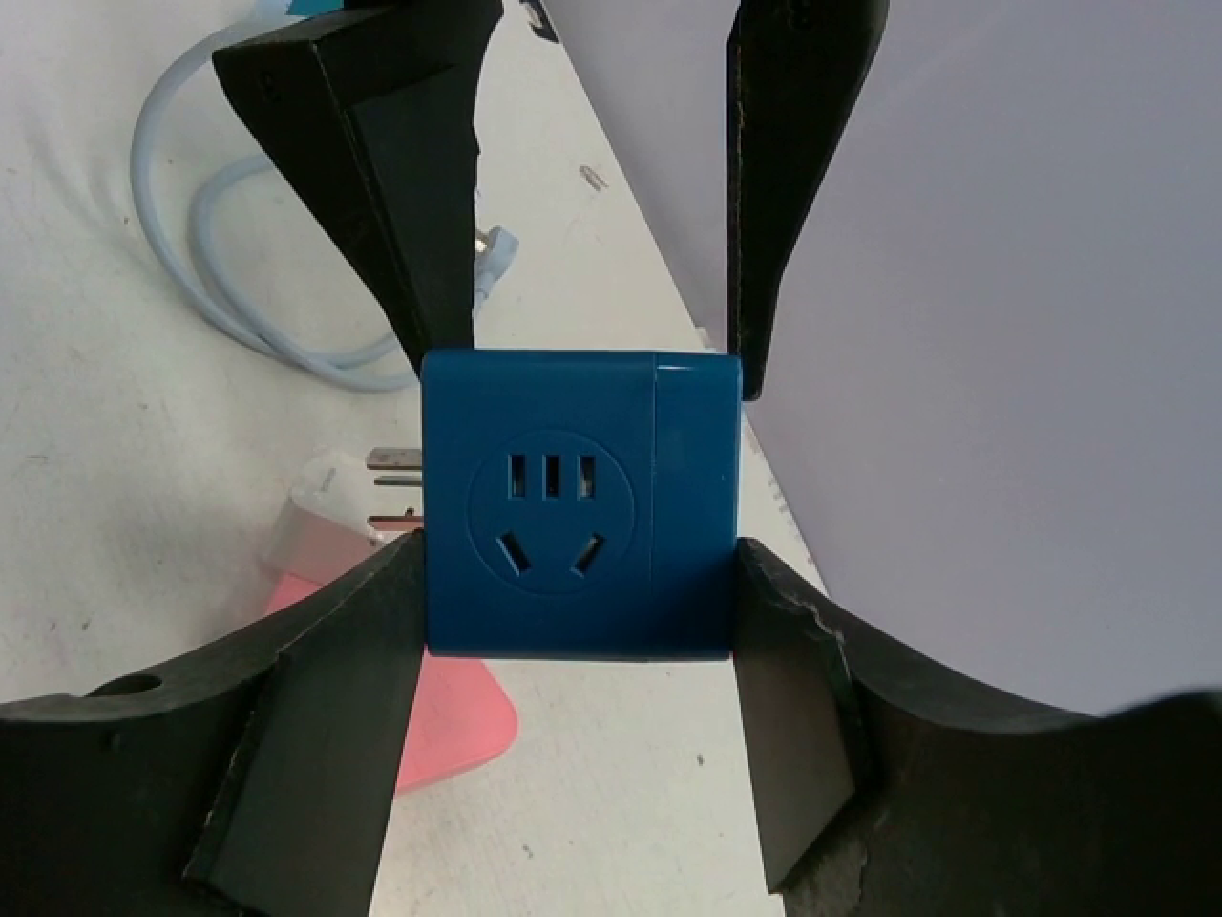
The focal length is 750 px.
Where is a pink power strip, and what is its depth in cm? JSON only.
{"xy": [464, 721], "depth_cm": 31.2}
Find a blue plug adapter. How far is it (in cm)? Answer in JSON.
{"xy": [583, 469], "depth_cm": 13.4}
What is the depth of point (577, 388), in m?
0.132
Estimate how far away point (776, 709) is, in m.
0.105
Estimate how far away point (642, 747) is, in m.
0.434
